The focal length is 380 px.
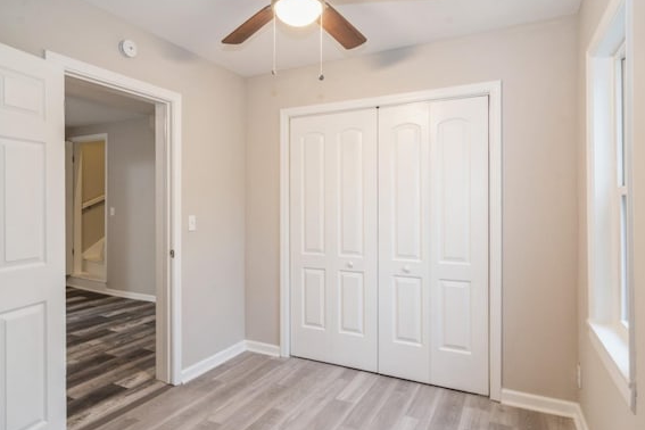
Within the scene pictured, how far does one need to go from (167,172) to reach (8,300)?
1.28 meters

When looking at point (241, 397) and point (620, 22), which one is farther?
point (241, 397)

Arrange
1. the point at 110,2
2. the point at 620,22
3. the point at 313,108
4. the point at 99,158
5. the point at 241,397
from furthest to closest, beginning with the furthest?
the point at 99,158, the point at 313,108, the point at 241,397, the point at 110,2, the point at 620,22

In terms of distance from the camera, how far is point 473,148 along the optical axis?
8.66 ft

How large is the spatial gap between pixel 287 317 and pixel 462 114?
2151 millimetres

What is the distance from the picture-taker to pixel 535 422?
233 cm

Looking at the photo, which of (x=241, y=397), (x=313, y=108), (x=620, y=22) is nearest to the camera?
(x=620, y=22)

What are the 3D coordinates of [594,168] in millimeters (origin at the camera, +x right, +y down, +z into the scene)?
(1383, -236, 1977)

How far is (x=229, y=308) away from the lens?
327 cm

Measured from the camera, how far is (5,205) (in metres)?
1.67

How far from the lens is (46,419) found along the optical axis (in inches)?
73.3

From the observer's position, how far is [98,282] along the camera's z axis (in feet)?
18.2

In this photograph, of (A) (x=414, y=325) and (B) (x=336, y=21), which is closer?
(B) (x=336, y=21)

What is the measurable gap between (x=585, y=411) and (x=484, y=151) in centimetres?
163

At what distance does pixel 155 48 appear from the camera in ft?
8.37

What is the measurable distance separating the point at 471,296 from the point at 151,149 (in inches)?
169

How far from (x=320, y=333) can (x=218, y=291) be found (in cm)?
93

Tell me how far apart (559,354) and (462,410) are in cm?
70

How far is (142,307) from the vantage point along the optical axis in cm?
479

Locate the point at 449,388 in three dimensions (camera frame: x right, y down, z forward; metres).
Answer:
(0.90, 1.23, 2.72)

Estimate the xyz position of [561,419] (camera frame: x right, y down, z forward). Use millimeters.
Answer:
(1458, 1248, 2378)

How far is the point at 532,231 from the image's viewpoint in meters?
2.49

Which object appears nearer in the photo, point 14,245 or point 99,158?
point 14,245
